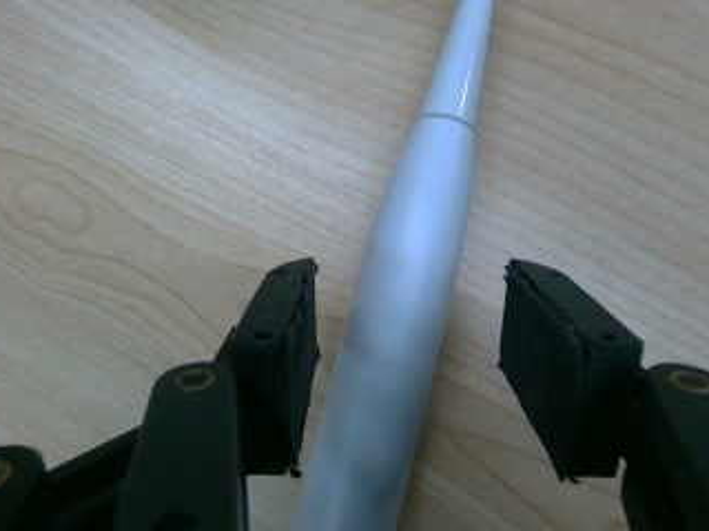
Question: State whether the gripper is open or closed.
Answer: The gripper is open.

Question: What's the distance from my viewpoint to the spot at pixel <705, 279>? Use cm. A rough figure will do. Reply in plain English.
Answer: The distance from the camera to the spot at pixel <705, 279> is 13 cm.

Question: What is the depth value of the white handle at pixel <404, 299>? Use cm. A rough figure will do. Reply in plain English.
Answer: The white handle at pixel <404, 299> sits 12 cm from the camera.

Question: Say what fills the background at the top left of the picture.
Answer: a light wood-grain surface

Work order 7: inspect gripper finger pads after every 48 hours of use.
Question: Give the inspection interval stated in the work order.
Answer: 48 hours

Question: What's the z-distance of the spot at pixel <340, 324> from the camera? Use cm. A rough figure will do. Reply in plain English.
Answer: From the lens, the spot at pixel <340, 324> is about 14 cm away.

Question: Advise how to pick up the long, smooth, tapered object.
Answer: Grip it gently across its thicker part so it doesn't slip or roll.

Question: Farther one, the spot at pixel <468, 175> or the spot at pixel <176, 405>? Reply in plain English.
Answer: Out of the spot at pixel <468, 175> and the spot at pixel <176, 405>, the one further from the camera is the spot at pixel <468, 175>.

